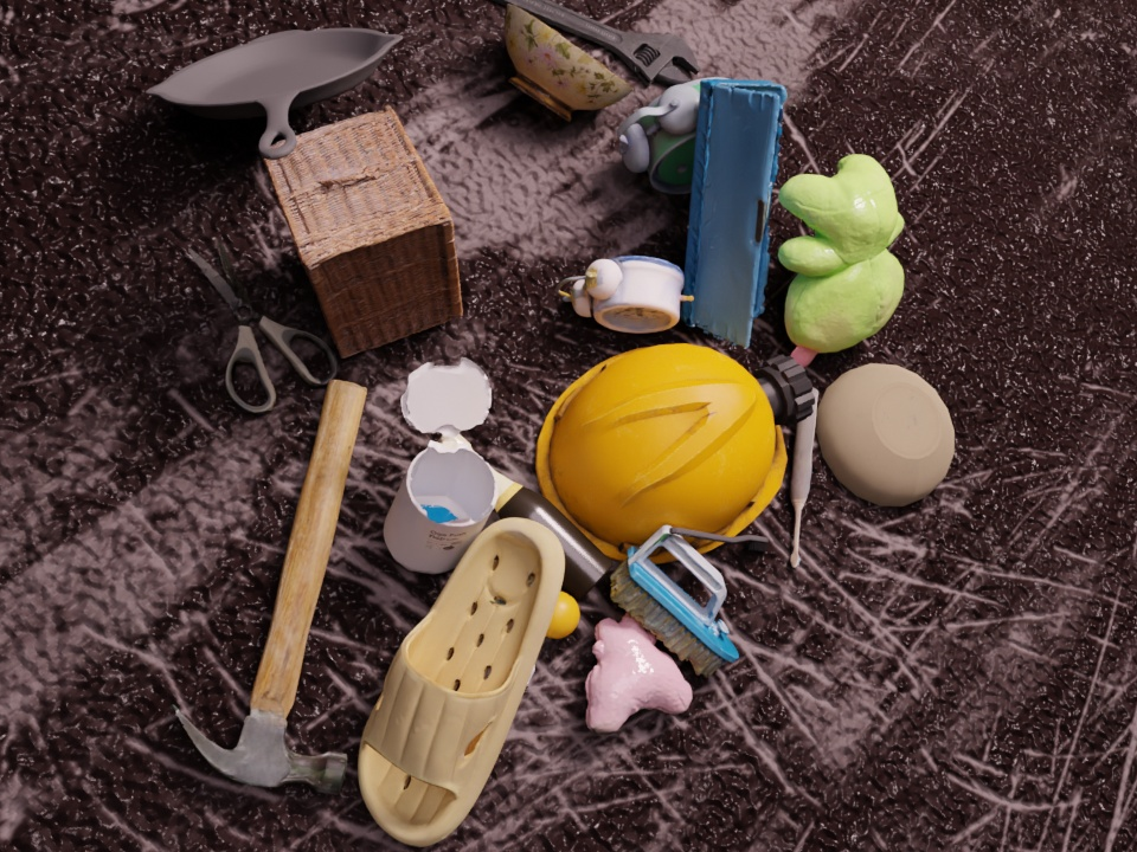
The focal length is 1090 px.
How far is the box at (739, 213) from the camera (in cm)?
101.3
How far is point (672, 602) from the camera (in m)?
0.91
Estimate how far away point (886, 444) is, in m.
1.08
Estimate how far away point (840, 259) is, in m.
1.03
